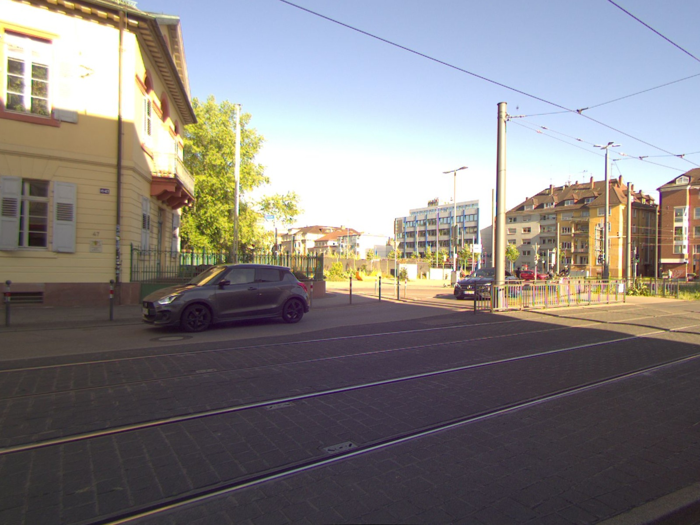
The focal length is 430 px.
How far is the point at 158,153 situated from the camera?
64.3 feet

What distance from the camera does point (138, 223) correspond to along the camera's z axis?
15679 mm

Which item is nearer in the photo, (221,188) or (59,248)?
(59,248)

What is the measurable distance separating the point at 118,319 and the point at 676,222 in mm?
93313

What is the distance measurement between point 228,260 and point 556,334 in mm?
13988

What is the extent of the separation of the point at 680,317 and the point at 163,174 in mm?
17641

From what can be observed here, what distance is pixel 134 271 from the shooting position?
14.9 meters

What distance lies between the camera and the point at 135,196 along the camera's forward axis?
15.3 meters

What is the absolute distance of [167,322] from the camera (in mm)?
10516

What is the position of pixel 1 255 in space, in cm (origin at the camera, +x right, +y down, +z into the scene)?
(-989, -20, 1287)

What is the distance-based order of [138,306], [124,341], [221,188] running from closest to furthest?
[124,341]
[138,306]
[221,188]

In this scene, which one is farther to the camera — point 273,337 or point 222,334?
point 222,334

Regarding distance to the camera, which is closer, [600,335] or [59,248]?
[600,335]

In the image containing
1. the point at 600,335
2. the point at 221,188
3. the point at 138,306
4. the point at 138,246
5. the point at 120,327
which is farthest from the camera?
the point at 221,188

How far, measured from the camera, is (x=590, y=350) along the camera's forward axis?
6.91 m

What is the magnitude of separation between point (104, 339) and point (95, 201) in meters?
7.33

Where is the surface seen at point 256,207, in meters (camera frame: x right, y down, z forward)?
(-12.74, -7.25, 59.97)

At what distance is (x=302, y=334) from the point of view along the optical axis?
8.41 m

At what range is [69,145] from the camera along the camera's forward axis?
13.6 meters

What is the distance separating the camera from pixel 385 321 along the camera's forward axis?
32.7 feet

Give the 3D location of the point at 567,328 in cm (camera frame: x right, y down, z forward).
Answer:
(479, 140, 921)

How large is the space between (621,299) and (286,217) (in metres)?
49.9

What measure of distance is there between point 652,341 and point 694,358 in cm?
142
